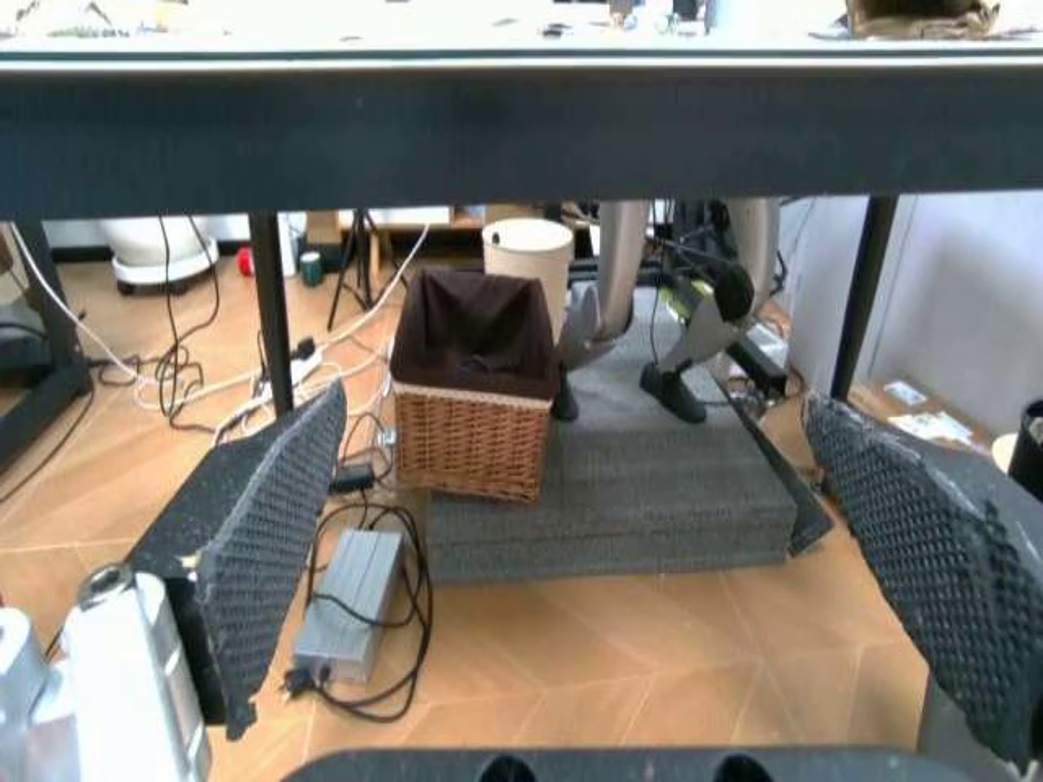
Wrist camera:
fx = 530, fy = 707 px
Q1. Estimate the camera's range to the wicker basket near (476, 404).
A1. The depth is 99.6 centimeters.

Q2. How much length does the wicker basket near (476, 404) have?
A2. It measures roughly 29.0 centimeters.

